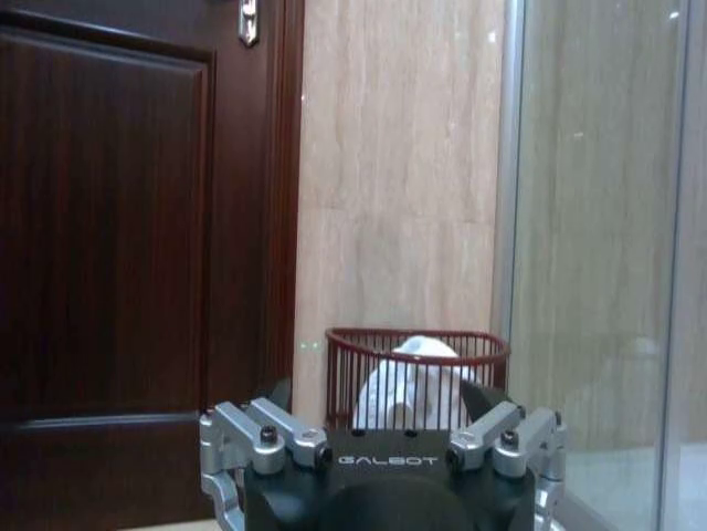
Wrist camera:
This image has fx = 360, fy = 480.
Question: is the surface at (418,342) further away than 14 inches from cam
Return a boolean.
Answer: True

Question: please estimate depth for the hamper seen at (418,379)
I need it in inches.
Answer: About 24.1 inches.

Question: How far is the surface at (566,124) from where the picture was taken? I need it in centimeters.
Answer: About 73.1 centimeters.

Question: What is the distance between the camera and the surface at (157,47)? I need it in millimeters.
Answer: About 772 millimeters.

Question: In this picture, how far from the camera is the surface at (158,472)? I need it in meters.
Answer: About 0.806 meters.

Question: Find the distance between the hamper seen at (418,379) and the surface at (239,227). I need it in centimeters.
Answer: About 48.2 centimeters.

